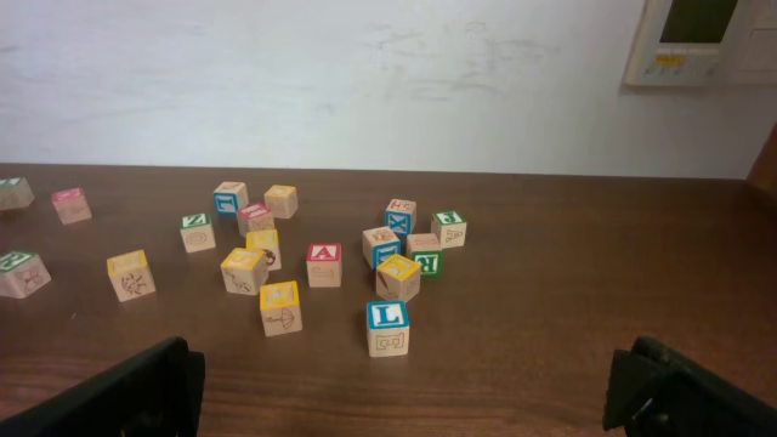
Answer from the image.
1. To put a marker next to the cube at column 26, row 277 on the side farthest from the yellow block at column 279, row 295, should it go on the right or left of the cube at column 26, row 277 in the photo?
left
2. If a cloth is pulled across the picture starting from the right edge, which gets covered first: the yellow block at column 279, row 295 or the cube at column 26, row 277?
the yellow block
